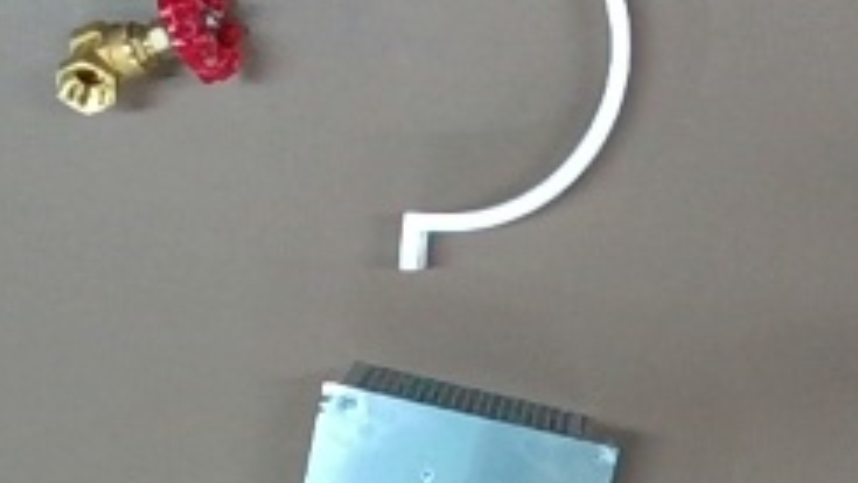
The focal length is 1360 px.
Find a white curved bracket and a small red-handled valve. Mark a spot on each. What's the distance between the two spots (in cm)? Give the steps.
White curved bracket: at (421, 225), depth ≈ 58.7 cm
Small red-handled valve: at (204, 40), depth ≈ 56.3 cm
Gap across the image ≈ 11.7 cm
Depth gap = 58.7 - 56.3 = 2.4 cm
Distance = √(gap across the image² + depth gap²) = √(11.7² + 2.4²) = 11.9 cm
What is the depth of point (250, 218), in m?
0.61
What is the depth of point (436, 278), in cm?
61.4
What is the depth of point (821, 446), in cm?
61.9
